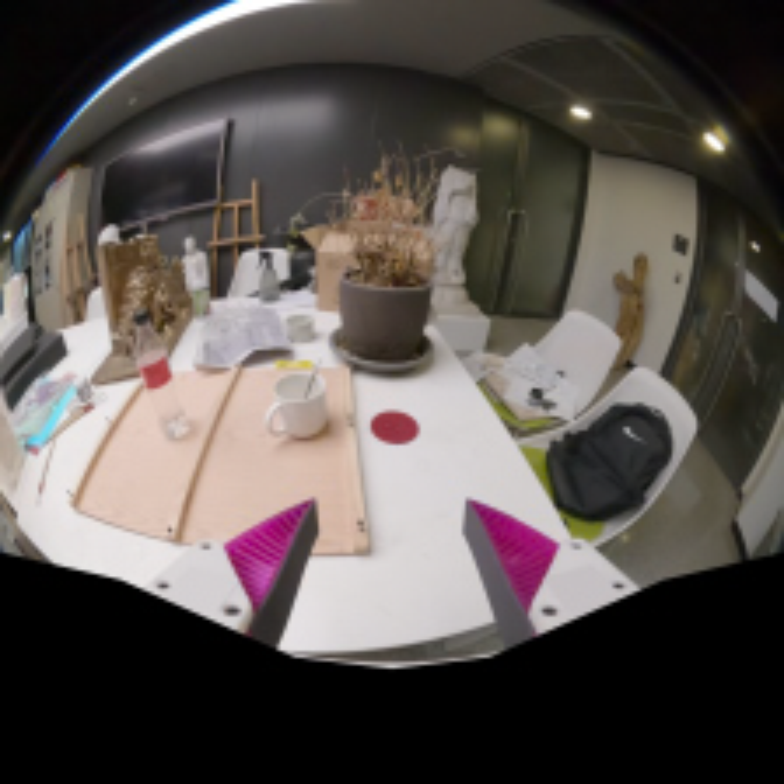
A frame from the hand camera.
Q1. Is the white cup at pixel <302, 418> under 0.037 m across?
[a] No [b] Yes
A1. [a]

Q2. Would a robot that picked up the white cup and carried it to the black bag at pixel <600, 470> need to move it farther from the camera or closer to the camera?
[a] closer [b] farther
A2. [b]

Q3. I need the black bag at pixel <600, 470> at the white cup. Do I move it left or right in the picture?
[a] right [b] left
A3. [b]

